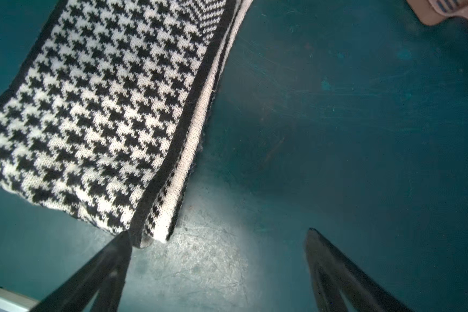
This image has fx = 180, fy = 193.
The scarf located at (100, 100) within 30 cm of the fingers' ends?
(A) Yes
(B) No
A
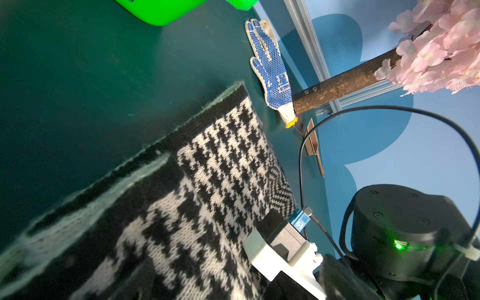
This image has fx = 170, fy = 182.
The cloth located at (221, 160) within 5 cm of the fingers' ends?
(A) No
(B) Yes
A
